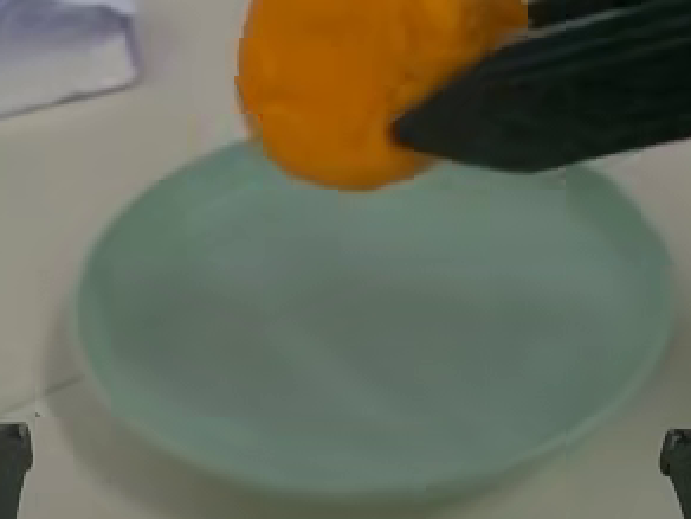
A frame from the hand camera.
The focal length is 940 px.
the surface at (509, 456) z-depth:
26.2 centimetres
straight-line distance the surface at (647, 387) to the surface at (169, 491):
15.2 centimetres
foreground pick, the surface at (266, 278) vs the surface at (689, 487):
the surface at (689, 487)
depth gap the surface at (618, 245) vs the surface at (448, 53):
12.3 centimetres
